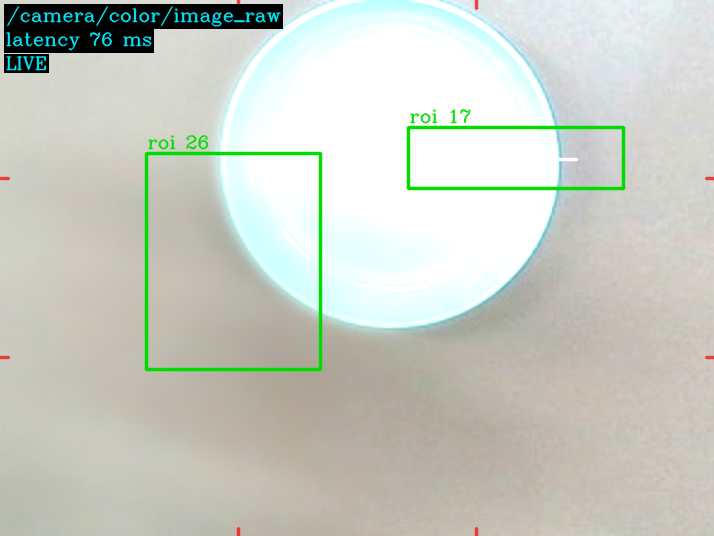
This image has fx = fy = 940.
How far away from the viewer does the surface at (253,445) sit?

633 millimetres

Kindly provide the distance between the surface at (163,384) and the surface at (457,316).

199 millimetres

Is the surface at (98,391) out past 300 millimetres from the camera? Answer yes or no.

yes

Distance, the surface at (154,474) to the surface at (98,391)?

68 millimetres

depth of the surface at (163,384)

628 millimetres

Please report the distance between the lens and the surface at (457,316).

596 millimetres

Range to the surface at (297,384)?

619 millimetres

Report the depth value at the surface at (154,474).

646 millimetres

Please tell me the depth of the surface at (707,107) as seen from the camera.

548 millimetres

